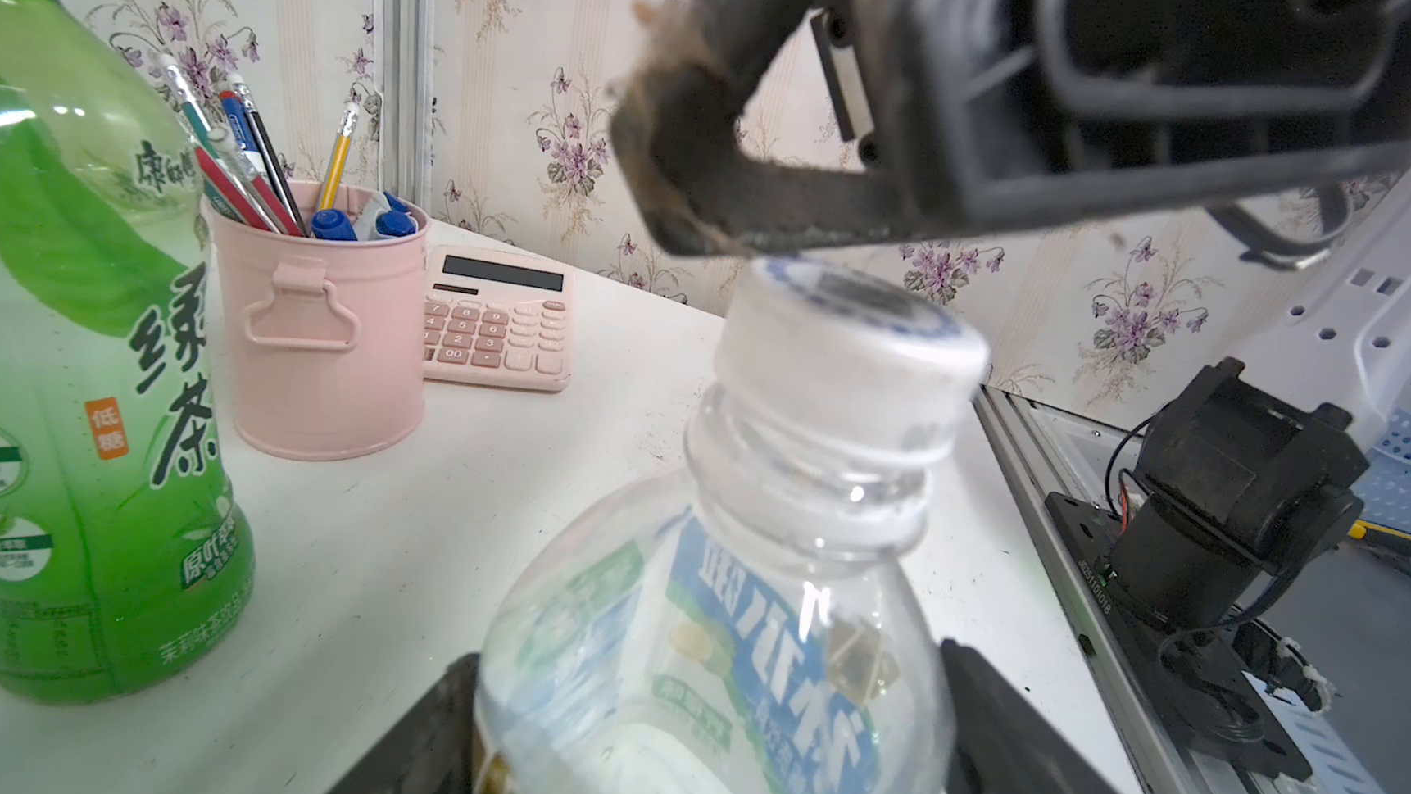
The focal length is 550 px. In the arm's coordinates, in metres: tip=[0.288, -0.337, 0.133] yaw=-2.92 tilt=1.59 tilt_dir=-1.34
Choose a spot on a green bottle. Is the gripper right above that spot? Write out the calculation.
Green bottle: at (73, 306)
Where the gripper would land: (721, 677)
Offset right in the picture ≈ -0.162 m
Offset up in the picture ≈ 0.062 m
Picture right, in the arm's axes = (cos(yaw), sin(yaw)) = (cos(-2.92), sin(-2.92)) = (-0.976, -0.220)
Picture up, in the arm's axes = (-sin(yaw), cos(yaw)) = (0.220, -0.976)
Move = offset right · picture right + offset up · picture up = -0.162 · (-0.976, -0.220) + 0.062 · (0.220, -0.976) = (0.172, -0.025) m
Goal = tip + move = (0.288, -0.337) + (0.172, -0.025) = (0.460, -0.362) m
Distance to move = √(0.172² + (-0.025)²) = 0.174 m
Lined up (within 0.02 m)? 0.174 ≥ 0.02, so no
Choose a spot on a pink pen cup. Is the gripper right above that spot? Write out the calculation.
Pink pen cup: at (325, 339)
Where the gripper would land: (721, 677)
Offset right in the picture ≈ -0.180 m
Offset up in the picture ≈ 0.181 m
Picture right, in the arm's axes = (cos(yaw), sin(yaw)) = (cos(-2.92), sin(-2.92)) = (-0.976, -0.220)
Picture up, in the arm's axes = (-sin(yaw), cos(yaw)) = (0.220, -0.976)
Move = offset right · picture right + offset up · picture up = -0.180 · (-0.976, -0.220) + 0.181 · (0.220, -0.976) = (0.215, -0.137) m
Goal = tip + move = (0.288, -0.337) + (0.215, -0.137) = (0.503, -0.474) m
Distance to move = √(0.215² + (-0.137)²) = 0.255 m
Lined up (within 0.02 m)? 0.255 ≥ 0.02, so no
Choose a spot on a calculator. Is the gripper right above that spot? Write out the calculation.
Calculator: at (497, 323)
Where the gripper would land: (721, 677)
Offset right in the picture ≈ -0.150 m
Offset up in the picture ≈ 0.336 m
Picture right, in the arm's axes = (cos(yaw), sin(yaw)) = (cos(-2.92), sin(-2.92)) = (-0.976, -0.220)
Picture up, in the arm's axes = (-sin(yaw), cos(yaw)) = (0.220, -0.976)
Move = offset right · picture right + offset up · picture up = -0.150 · (-0.976, -0.220) + 0.336 · (0.220, -0.976) = (0.220, -0.295) m
Goal = tip + move = (0.288, -0.337) + (0.220, -0.295) = (0.508, -0.632) m
Distance to move = √(0.220² + (-0.295)²) = 0.368 m
Lined up (within 0.02 m)? 0.368 ≥ 0.02, so no
